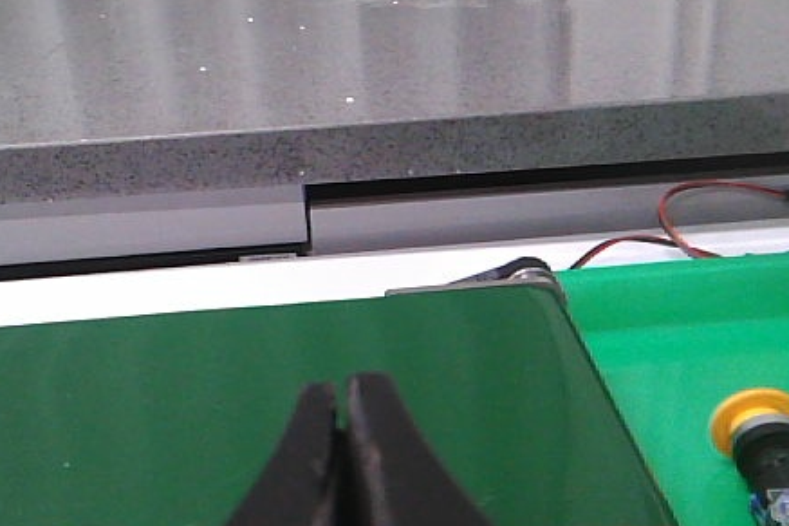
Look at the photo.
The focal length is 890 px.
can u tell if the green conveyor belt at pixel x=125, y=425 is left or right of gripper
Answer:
left
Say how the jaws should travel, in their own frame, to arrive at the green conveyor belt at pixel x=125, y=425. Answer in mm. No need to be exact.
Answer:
left 81 mm, down 119 mm, forward 179 mm
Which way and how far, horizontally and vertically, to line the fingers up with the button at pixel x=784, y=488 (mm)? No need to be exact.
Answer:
right 158 mm, down 139 mm
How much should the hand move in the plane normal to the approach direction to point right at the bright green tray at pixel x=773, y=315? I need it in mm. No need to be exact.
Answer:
right 229 mm, down 153 mm
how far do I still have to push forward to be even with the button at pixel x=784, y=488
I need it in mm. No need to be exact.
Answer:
171 mm
